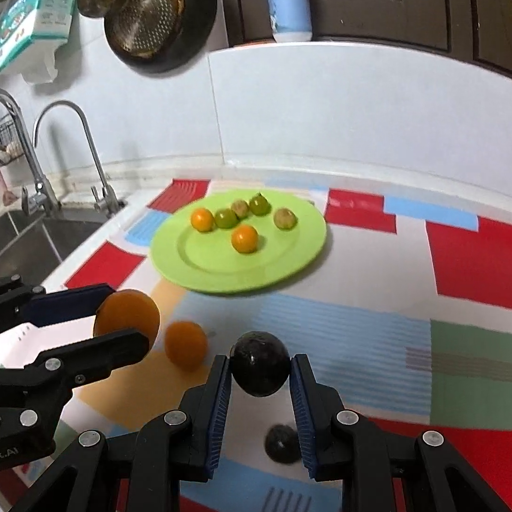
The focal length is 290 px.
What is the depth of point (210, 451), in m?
0.069
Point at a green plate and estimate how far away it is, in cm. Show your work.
Pixel: (194, 260)
Opposite edges: (151, 259), (325, 222)
Apparent size = √((325 - 151)² + (259 - 222)²) = 178 px
Real size ≈ 21.3 cm
Distance = focal length · real size / apparent size = 290 · 21.3 / 178 = 34.7 cm
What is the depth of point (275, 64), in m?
0.324
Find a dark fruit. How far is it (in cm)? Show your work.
Pixel: (259, 359)
Opposite edges: (236, 343), (283, 383)
Apparent size = √((283 - 236)² + (383 - 343)²) = 62 px
Real size ≈ 2.5 cm
Distance = focal length · real size / apparent size = 290 · 2.5 / 62 = 11.7 cm
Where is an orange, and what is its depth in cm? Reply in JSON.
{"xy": [186, 344], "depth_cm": 21.6}
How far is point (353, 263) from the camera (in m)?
0.314
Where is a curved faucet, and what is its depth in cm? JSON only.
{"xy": [108, 202], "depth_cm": 48.9}
